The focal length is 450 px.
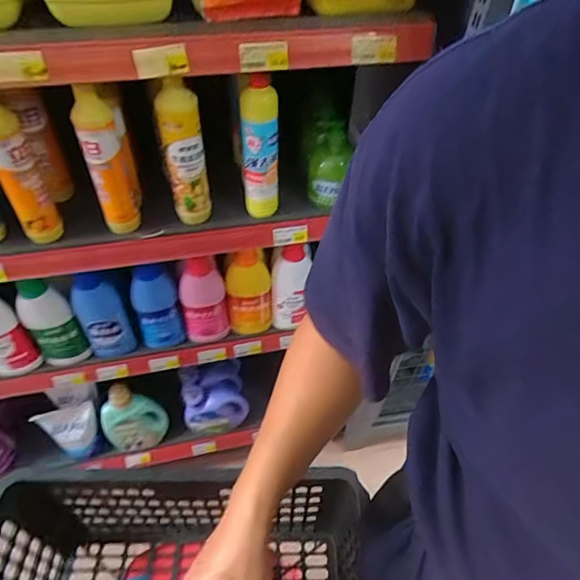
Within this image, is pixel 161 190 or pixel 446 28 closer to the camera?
pixel 446 28

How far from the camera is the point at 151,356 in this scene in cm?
102.1

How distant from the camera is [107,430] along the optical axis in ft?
3.746

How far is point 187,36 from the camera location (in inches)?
22.12

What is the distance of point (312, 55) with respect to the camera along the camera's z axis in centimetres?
57.3

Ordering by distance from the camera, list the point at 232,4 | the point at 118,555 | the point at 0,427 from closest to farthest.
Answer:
the point at 232,4 → the point at 118,555 → the point at 0,427

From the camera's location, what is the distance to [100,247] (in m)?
0.756

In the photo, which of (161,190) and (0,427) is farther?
(0,427)

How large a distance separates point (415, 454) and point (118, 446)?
3.275 ft

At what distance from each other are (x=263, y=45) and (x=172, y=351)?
2.242 ft

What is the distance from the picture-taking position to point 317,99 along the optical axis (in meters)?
0.717

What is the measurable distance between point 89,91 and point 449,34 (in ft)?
1.569

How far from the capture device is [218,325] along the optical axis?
1.007 m

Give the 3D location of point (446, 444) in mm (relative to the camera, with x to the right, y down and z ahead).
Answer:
(125, 123, 361)

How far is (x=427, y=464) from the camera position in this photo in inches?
15.37

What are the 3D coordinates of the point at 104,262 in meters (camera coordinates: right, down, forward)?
(-0.317, -0.047, 0.773)

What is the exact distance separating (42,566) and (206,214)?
2.034 feet

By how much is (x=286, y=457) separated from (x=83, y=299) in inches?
23.87

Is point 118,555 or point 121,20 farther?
point 118,555

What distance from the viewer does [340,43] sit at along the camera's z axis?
58.0 centimetres

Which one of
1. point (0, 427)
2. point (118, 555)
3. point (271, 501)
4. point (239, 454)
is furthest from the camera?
point (239, 454)

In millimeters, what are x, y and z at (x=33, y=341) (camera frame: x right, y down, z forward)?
(-517, 104, 912)

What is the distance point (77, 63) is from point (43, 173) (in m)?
0.248
